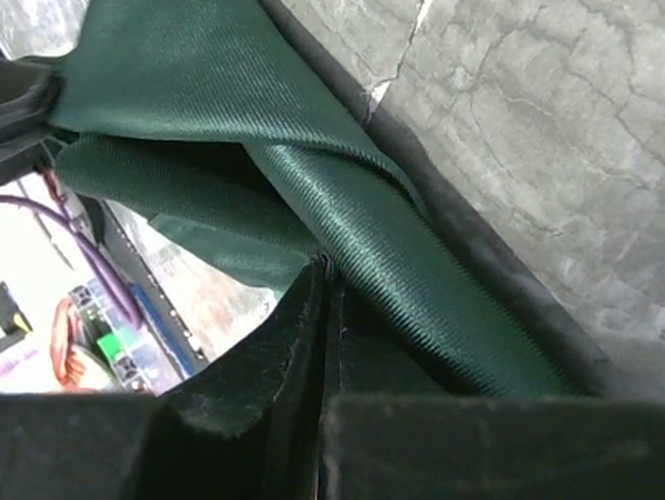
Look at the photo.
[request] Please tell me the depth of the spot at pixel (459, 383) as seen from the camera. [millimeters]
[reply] 98
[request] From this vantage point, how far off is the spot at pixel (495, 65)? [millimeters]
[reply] 84
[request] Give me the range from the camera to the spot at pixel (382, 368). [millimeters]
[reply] 88
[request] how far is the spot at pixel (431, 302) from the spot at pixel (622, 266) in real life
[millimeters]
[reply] 29
